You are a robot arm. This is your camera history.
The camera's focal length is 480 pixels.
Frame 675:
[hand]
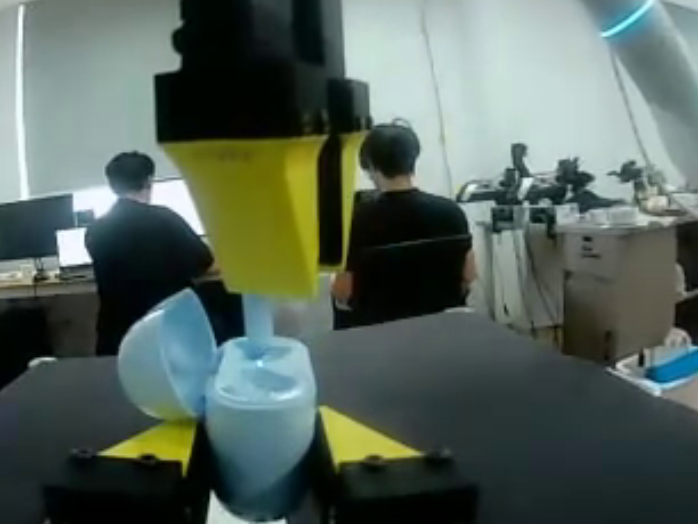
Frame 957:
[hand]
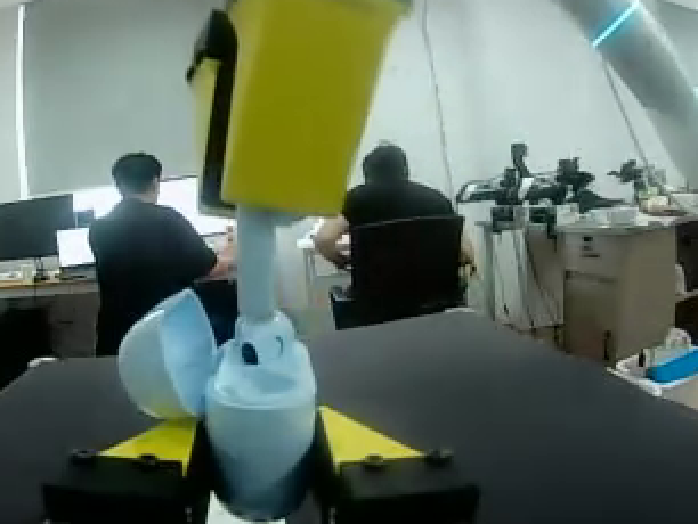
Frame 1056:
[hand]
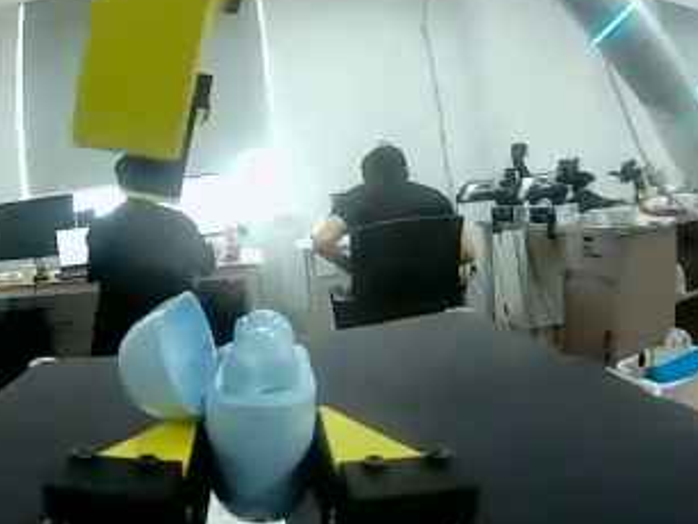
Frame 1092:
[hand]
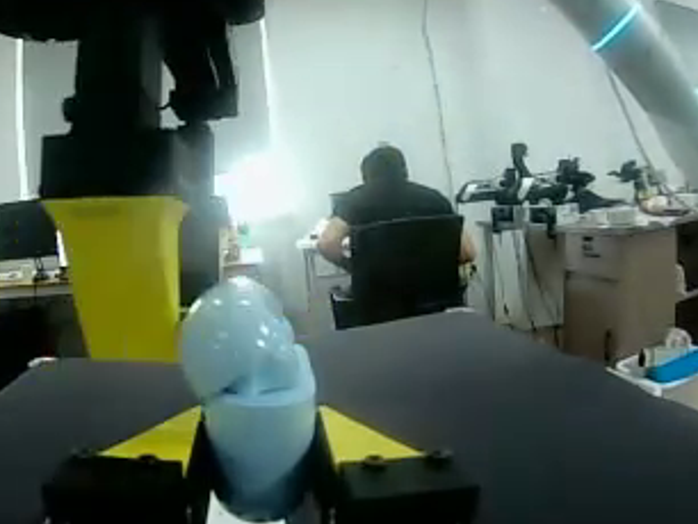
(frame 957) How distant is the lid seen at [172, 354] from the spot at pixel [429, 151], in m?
Roughly 2.942 m.
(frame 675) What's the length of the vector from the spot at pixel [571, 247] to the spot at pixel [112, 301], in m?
Roughly 1.771 m.
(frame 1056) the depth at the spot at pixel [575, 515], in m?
Roughly 0.236 m.
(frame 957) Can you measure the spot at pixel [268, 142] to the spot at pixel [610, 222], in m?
Roughly 1.877 m.
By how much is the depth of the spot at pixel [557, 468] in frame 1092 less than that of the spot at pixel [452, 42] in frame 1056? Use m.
2.591 m.
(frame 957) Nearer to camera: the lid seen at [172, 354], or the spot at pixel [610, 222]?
The lid seen at [172, 354].
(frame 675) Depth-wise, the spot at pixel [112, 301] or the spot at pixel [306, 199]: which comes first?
The spot at pixel [306, 199].
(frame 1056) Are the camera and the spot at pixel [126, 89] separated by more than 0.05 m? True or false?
True.
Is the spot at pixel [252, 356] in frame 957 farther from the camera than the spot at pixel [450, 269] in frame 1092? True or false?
False.
